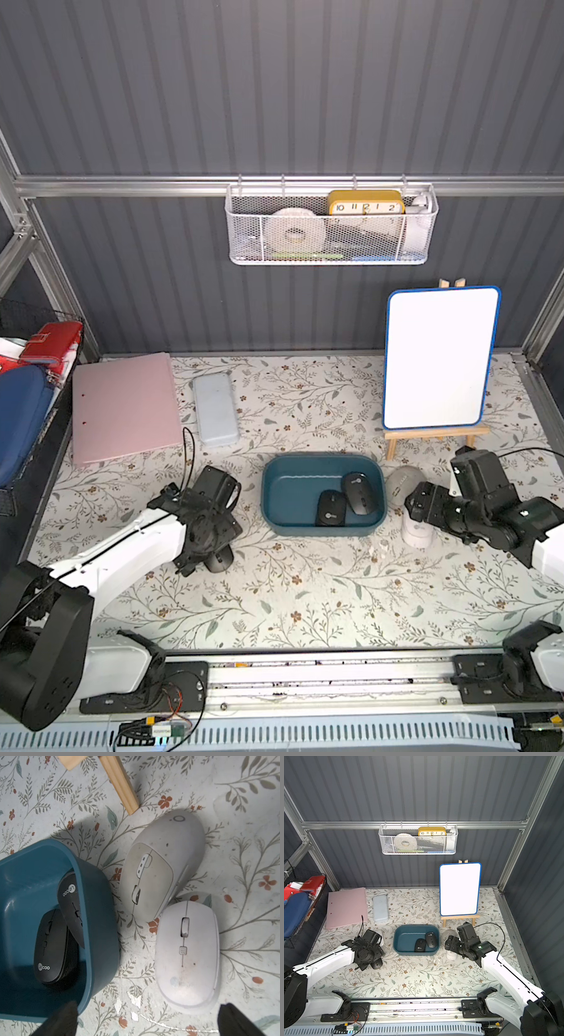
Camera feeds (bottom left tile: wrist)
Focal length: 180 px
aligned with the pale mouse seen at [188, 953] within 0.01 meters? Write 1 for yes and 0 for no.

0

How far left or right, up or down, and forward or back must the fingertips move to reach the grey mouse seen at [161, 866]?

Right: 0.009 meters; up: 0.052 meters; forward: 0.090 meters

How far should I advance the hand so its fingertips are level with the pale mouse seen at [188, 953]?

0.060 meters

